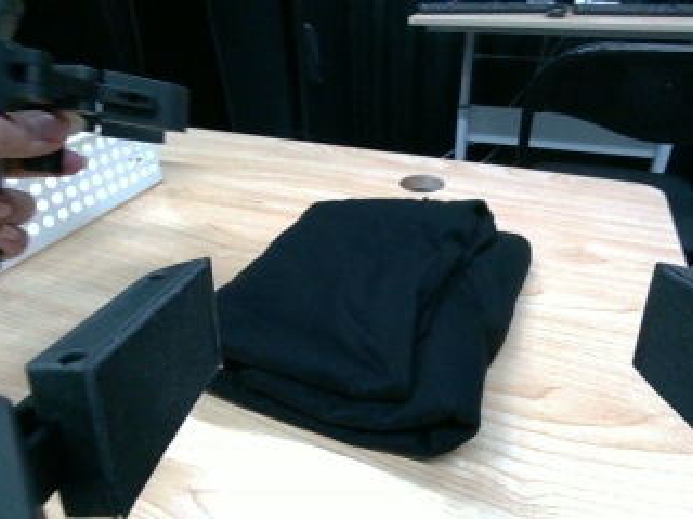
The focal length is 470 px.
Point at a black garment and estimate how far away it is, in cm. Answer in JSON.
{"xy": [367, 308], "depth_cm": 28.6}
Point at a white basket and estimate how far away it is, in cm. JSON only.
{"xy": [122, 171], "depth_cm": 47.2}
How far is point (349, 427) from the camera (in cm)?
23.3
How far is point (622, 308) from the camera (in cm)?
33.0
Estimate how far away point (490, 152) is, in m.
2.14
